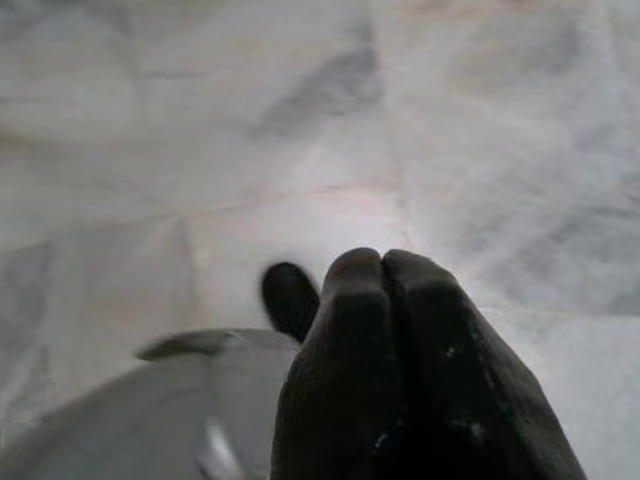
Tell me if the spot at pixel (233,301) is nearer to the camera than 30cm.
No
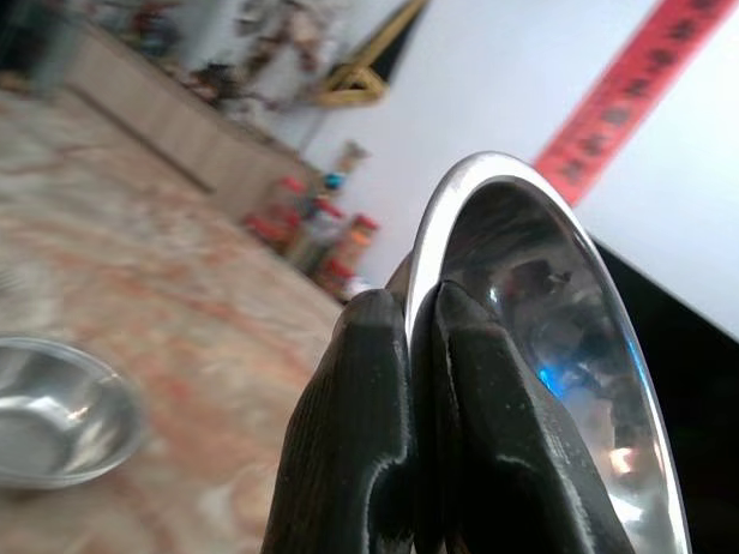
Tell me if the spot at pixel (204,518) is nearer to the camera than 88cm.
Yes
